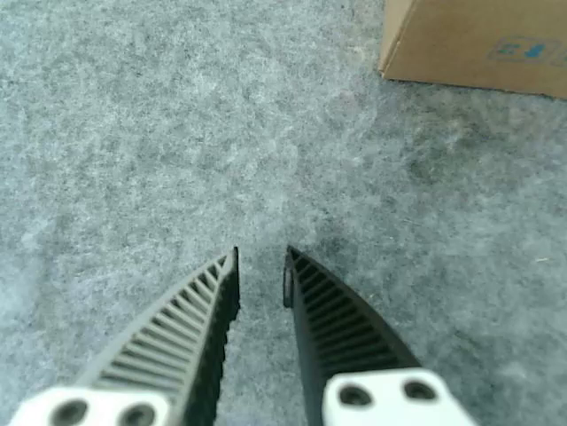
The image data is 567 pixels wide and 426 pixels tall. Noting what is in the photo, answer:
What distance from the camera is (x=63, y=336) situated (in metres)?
0.159

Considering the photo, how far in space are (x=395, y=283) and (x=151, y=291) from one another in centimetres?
9.6

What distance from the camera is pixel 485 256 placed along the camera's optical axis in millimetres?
158

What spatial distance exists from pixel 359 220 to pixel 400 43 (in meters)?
0.070

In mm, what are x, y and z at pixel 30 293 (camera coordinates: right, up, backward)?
(-102, -30, -163)

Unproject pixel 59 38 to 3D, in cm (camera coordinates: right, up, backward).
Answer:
(-10.4, 8.3, -18.6)

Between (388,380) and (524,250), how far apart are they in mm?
111

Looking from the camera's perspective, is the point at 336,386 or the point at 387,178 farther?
the point at 387,178

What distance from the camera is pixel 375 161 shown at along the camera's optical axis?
16.8 centimetres

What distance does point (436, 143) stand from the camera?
0.552 feet

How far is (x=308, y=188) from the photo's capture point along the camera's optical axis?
6.56 inches

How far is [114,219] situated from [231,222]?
1.92 inches

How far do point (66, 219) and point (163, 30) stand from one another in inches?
3.73

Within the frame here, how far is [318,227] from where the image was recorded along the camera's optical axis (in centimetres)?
16.3

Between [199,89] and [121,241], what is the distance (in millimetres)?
74

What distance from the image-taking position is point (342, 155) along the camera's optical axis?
16.9 cm

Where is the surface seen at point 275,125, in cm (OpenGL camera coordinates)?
(-0.3, 4.0, -17.3)

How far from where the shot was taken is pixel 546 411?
0.478 ft

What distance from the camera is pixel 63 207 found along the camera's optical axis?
169mm

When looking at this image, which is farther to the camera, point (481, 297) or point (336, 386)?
point (481, 297)

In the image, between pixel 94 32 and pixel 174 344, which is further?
pixel 94 32
